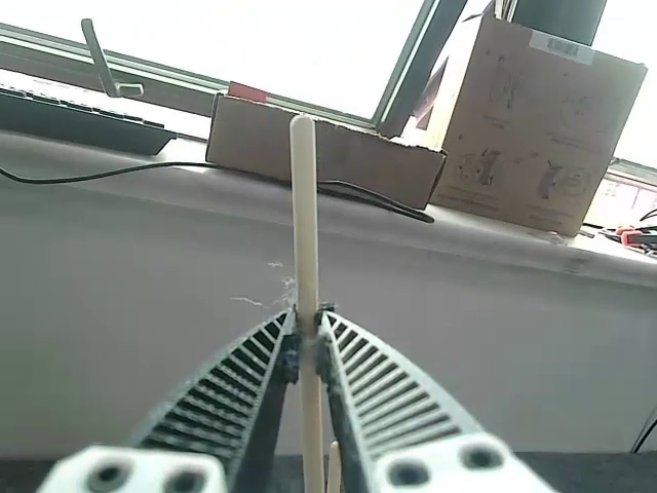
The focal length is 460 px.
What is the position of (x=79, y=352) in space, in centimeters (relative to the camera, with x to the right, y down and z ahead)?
(-20.3, 8.6, 38.0)

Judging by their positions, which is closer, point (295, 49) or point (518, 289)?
point (518, 289)

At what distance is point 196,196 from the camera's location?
1.150 feet

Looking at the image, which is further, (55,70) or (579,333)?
(55,70)

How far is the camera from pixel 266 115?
33.4cm

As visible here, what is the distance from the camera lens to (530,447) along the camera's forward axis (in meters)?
0.569

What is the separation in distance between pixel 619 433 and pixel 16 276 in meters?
0.704

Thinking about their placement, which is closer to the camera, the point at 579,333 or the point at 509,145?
the point at 509,145

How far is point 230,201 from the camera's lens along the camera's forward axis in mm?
359

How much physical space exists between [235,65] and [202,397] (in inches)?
26.58

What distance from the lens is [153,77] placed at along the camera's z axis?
64.4cm

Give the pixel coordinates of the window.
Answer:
(256, 45)

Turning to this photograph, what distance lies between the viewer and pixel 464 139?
1.524 feet

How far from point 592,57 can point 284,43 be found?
0.417 metres

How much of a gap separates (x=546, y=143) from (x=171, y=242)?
37.6 centimetres

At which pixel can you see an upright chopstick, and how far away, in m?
(303,205), 0.127 m

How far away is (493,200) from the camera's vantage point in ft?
1.601

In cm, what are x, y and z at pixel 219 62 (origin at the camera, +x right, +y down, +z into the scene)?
(-15.9, -27.1, 68.0)

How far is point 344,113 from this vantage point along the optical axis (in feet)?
2.497
